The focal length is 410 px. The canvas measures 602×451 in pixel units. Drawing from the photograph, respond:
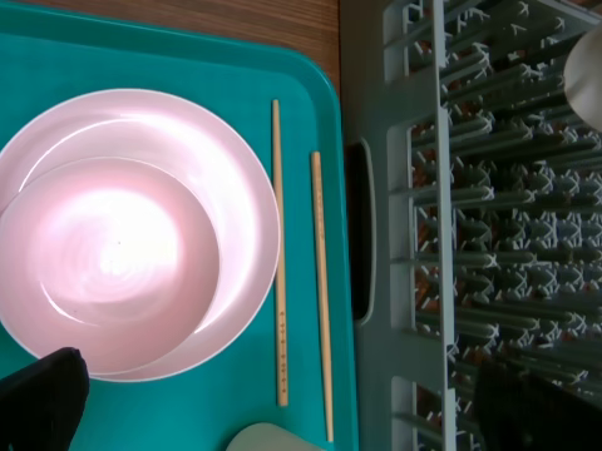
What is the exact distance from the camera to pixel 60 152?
24.6 centimetres

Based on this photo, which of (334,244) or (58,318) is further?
(334,244)

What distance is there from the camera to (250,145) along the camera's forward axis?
0.315 m

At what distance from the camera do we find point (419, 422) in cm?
29.1

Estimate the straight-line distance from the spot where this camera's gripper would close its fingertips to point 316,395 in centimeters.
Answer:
25.9

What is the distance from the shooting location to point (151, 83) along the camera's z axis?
281 mm

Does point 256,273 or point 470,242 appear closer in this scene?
point 256,273

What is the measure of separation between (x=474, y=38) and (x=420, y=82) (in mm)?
166

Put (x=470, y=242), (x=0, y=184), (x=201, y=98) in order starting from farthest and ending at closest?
(x=470, y=242) > (x=201, y=98) > (x=0, y=184)

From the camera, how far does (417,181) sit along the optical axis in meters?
0.311

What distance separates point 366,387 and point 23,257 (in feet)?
0.865

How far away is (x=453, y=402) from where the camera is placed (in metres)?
0.270

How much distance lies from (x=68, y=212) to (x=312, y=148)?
0.623ft

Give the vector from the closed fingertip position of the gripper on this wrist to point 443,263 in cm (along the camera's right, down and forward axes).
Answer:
(9.9, -0.9, 17.9)

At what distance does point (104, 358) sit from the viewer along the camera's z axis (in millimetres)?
246

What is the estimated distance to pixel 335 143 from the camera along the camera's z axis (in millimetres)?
339

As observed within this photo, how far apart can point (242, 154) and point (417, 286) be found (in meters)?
0.164

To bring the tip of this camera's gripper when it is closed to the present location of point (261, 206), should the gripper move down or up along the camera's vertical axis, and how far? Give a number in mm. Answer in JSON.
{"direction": "up", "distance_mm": 48}

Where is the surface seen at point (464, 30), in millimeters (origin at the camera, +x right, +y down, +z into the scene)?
(161, -193, 408)

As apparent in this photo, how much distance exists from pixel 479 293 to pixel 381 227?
0.157 metres

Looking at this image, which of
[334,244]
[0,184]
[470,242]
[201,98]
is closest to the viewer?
[0,184]

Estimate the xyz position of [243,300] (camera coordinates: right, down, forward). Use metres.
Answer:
(-0.042, 0.054, 0.293)

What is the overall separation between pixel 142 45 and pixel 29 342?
20.2 centimetres

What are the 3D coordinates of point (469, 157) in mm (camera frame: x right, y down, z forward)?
(171, -69, 422)

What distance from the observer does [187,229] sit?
28.5 cm

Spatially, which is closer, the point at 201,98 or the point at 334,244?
the point at 201,98

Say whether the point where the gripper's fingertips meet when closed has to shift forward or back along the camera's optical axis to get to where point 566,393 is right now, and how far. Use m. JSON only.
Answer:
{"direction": "back", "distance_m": 0.020}
